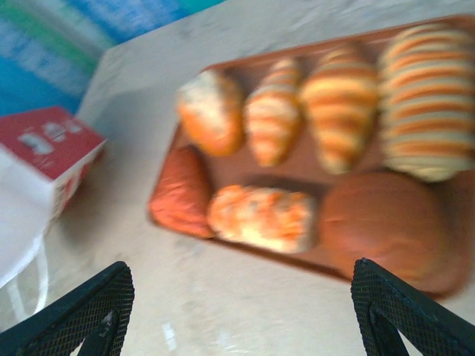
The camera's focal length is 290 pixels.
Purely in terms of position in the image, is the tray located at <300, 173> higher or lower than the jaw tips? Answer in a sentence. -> In the image, the tray located at <300, 173> appears higher than the jaw tips.
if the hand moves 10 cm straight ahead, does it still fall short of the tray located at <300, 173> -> yes
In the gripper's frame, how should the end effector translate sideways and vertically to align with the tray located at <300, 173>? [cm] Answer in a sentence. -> The alignment correction needed for the tray located at <300, 173> in gripper coordinates is 6.4 cm to the right and 7.2 cm down.
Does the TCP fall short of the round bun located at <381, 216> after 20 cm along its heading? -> no
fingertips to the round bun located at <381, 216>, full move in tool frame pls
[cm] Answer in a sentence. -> Go 10.3 cm to the right, 5.2 cm down and 10.6 cm forward.
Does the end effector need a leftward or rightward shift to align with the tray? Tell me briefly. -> Right, judging by the image.
